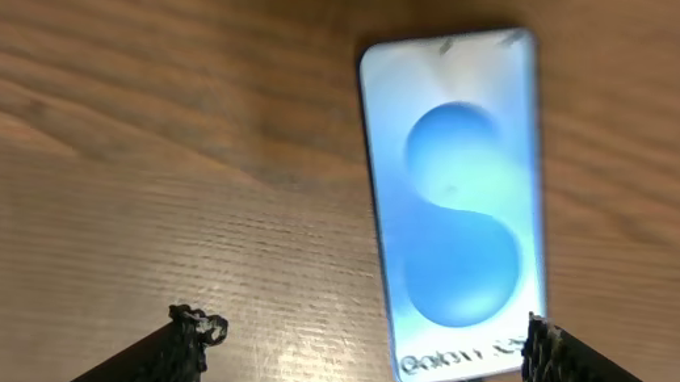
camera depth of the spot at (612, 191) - 20 cm.
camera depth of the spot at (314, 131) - 19 cm.
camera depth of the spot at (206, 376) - 20 cm.
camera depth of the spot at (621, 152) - 19 cm.
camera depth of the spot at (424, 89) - 18 cm.
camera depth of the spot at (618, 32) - 19 cm.
